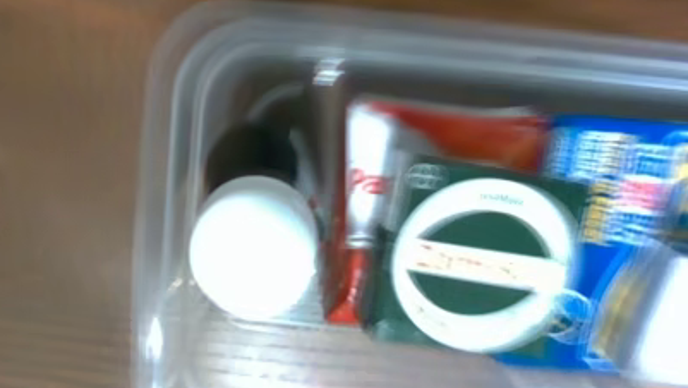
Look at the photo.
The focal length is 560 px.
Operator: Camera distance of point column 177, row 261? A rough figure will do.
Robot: 24 cm
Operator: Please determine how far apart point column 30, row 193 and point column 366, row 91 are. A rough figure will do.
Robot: 15 cm
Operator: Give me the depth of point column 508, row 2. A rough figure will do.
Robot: 24 cm
